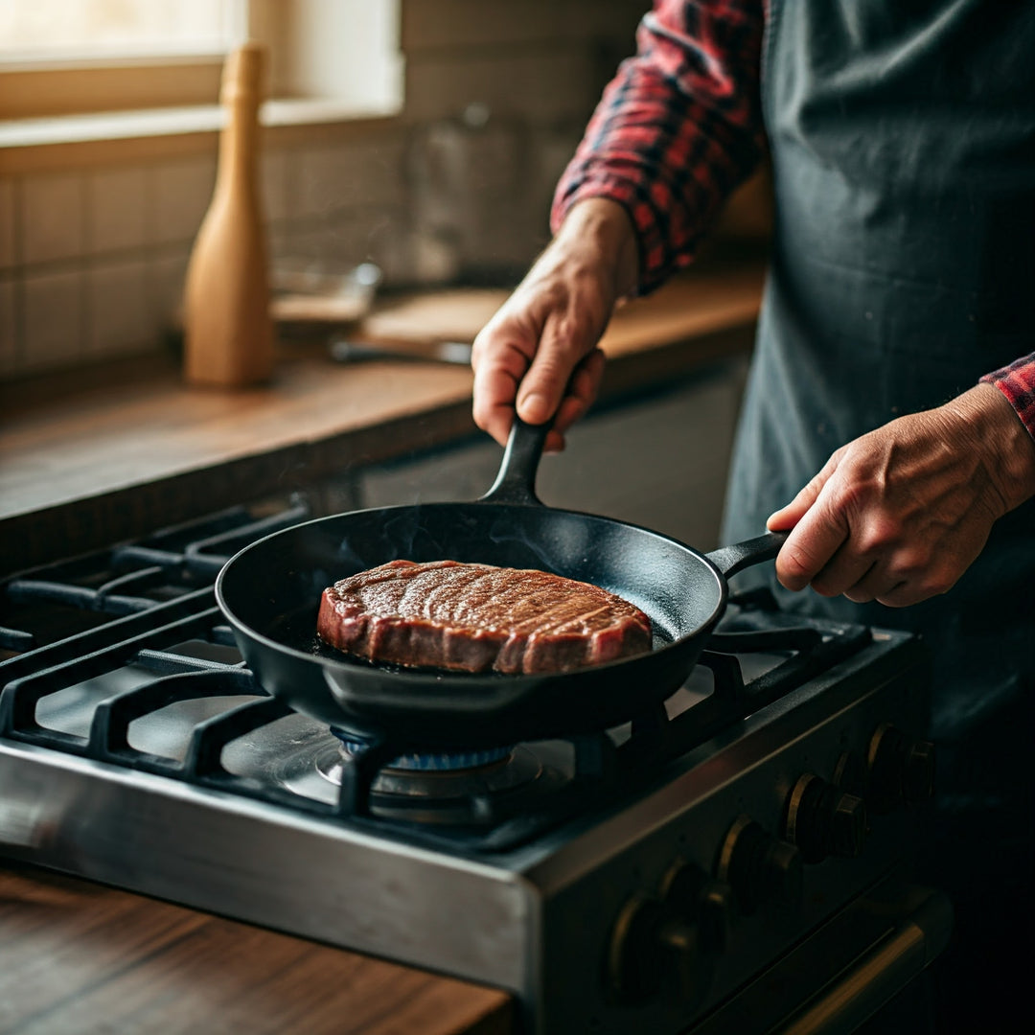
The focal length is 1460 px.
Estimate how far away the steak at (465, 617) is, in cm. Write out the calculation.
Edge pixels: (319, 605), (652, 634)
Actual span ≈ 21.5 cm
Span in the image = sqrt((652 - 319)^2 + (634 - 605)^2) = 334 px
Distance = focal length * actual span / span in the image = 1460 * 21.5 / 334 = 94.0 cm
